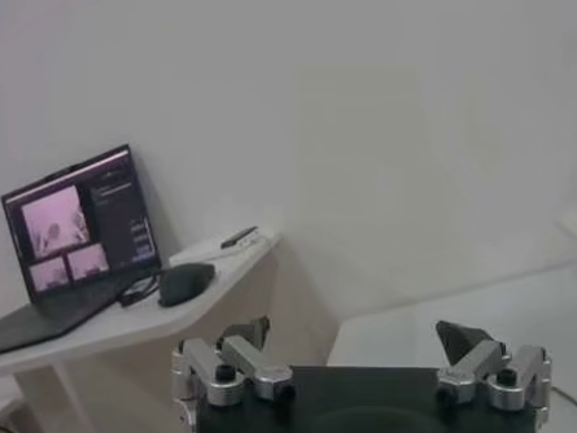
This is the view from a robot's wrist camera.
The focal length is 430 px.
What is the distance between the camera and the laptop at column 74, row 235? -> 94.3 centimeters.
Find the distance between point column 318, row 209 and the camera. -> 78.9 centimeters.
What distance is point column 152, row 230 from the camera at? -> 88.1 centimeters.
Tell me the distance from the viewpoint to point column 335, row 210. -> 77.8 centimeters.
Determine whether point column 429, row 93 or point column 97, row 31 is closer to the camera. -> Point column 429, row 93.
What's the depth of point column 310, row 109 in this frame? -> 74.9 centimeters.
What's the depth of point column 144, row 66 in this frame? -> 83.3 centimeters.
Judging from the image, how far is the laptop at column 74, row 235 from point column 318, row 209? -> 52.5 centimeters.
